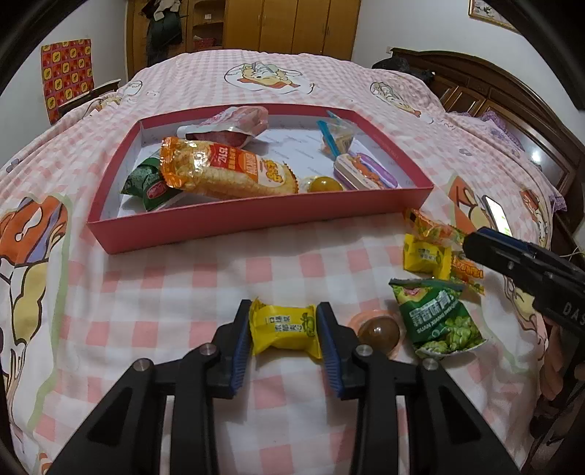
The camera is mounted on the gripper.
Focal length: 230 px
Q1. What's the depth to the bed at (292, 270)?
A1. approx. 5.4 inches

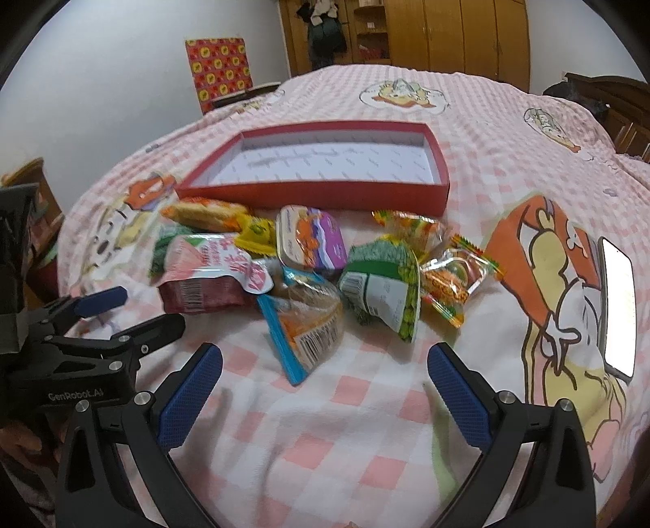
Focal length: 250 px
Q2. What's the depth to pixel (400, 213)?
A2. approx. 6.4 inches

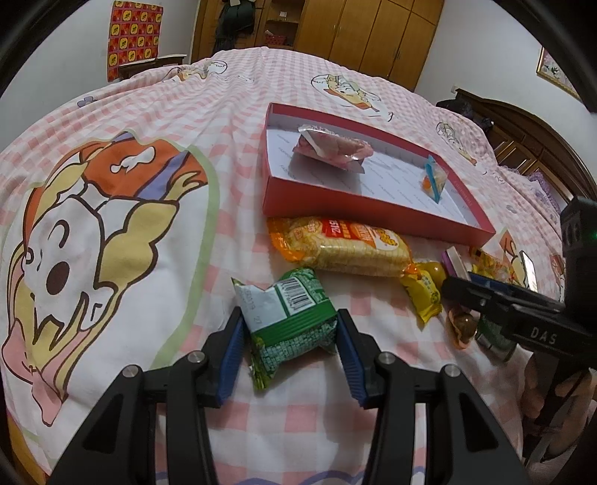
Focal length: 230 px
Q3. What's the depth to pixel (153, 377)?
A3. approx. 2.6 inches

